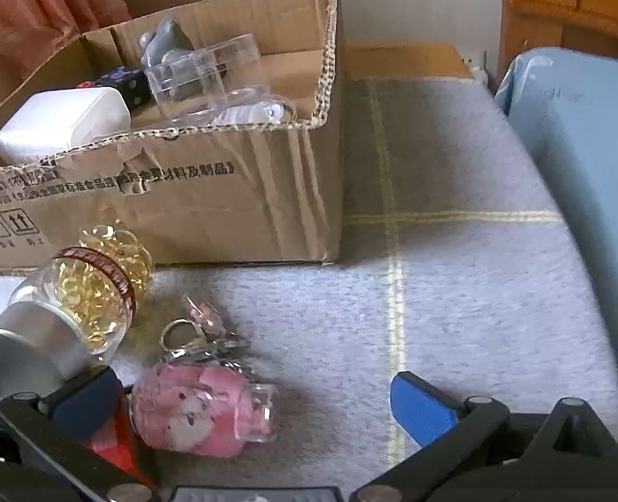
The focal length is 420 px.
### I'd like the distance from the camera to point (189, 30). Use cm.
34.0 cm.

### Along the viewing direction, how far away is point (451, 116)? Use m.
0.281 m.

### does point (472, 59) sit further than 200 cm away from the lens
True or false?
False.

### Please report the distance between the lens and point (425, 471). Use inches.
2.5 in.

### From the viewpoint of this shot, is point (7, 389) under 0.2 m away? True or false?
True.

